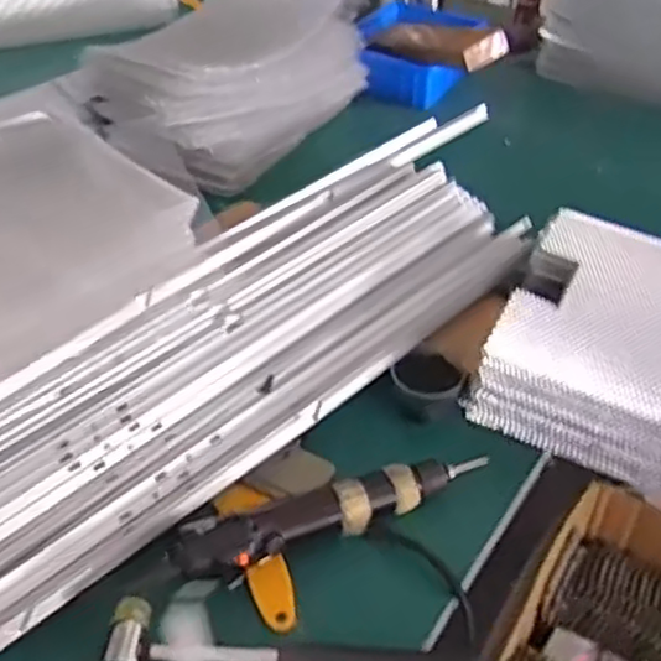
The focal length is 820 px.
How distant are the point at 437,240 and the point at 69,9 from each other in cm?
80.4

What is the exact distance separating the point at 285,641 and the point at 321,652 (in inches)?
1.00

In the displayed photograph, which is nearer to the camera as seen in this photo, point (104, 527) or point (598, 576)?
point (104, 527)

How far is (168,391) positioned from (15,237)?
188 mm

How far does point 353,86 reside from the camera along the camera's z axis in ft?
3.695

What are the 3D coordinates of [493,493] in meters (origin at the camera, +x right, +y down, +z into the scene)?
(0.132, 0.129, 0.676)

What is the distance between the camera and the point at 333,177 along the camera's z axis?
3.022 ft

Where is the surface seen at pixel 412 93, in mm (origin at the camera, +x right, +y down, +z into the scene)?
(118, -338, 1137)

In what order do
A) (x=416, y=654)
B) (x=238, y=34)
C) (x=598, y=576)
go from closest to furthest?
1. (x=416, y=654)
2. (x=598, y=576)
3. (x=238, y=34)

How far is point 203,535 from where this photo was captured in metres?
0.589

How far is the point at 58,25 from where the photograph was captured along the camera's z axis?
1.300 m

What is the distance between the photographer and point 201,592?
477 millimetres

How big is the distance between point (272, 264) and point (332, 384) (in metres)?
0.154

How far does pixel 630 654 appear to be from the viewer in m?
0.799

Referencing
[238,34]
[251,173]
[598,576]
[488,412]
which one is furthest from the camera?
[238,34]

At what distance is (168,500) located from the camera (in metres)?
0.638

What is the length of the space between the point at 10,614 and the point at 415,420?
13.11 inches

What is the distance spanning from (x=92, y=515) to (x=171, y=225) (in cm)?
28.4

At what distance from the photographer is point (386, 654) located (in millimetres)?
587

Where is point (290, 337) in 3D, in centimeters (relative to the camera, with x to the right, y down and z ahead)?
(-3.6, 0.5, 74.8)

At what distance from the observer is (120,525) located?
2.044 feet

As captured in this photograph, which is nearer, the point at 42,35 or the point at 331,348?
the point at 331,348

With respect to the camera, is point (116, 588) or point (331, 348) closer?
point (116, 588)
